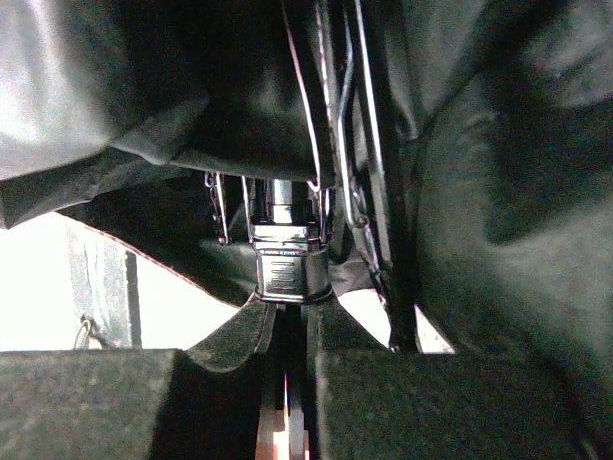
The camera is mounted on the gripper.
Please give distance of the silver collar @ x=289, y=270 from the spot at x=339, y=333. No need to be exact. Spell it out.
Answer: Thirty millimetres
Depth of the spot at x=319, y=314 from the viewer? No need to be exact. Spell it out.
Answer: Ninety-seven millimetres
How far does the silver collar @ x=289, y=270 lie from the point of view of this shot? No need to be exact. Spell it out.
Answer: One hundred eleven millimetres
